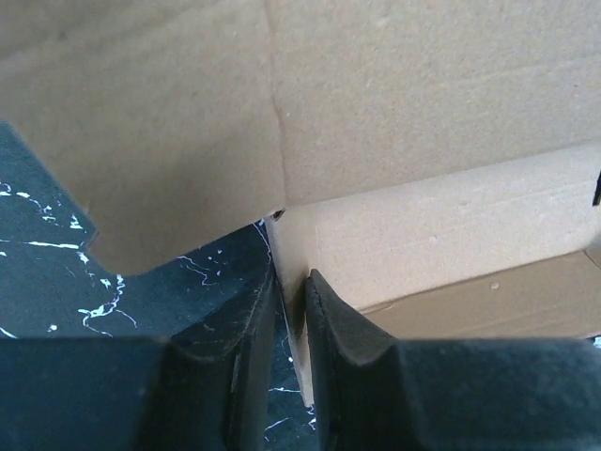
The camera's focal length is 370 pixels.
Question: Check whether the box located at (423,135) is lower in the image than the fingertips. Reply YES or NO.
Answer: NO.

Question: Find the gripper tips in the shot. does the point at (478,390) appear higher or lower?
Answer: Lower.

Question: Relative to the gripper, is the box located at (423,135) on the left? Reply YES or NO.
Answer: NO.

